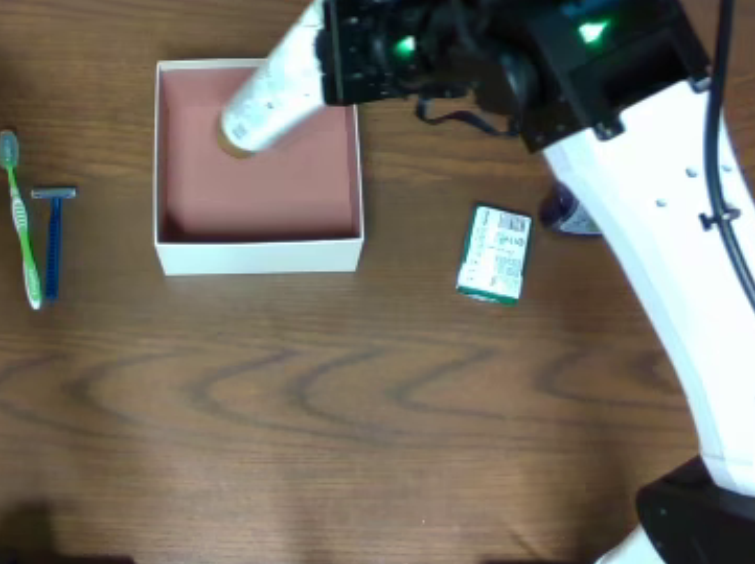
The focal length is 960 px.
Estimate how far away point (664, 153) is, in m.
0.408
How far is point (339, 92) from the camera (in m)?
0.561
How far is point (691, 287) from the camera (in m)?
0.409
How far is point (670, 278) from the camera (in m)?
0.418
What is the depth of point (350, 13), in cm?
55.7
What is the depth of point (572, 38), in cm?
40.8
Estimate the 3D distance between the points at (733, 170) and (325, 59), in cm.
29.8
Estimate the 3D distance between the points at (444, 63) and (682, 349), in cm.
18.8
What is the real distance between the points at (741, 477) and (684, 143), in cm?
15.0
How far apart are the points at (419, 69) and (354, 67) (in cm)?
4.4
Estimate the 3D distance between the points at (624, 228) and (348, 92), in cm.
19.1
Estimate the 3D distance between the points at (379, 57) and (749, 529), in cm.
30.9
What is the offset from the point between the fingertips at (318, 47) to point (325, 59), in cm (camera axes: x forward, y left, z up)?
-1.5, -0.3, -1.2
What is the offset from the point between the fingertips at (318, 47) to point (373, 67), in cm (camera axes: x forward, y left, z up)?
-9.4, -2.6, -3.2
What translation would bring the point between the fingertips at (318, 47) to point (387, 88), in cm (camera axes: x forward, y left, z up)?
-8.7, -3.5, -4.3
